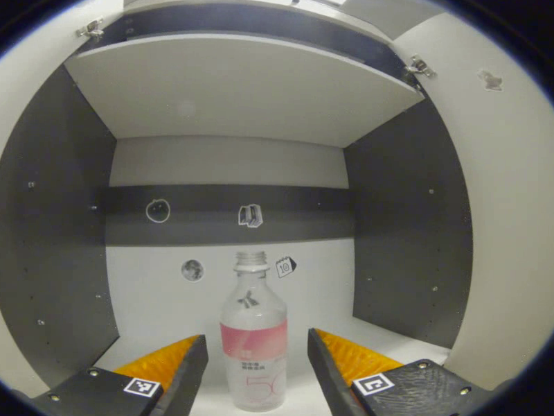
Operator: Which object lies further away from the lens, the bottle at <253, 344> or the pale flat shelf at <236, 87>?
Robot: The pale flat shelf is further away.
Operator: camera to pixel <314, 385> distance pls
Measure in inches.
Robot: Approximately 7.9 inches.
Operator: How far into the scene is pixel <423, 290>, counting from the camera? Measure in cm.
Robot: The camera is 28.2 centimeters from pixel <423, 290>.
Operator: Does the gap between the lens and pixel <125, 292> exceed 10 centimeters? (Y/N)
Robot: Y
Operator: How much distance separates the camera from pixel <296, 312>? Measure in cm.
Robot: It's roughly 40.4 centimeters from the lens.
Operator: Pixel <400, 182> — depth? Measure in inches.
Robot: I'd estimate 13.9 inches.
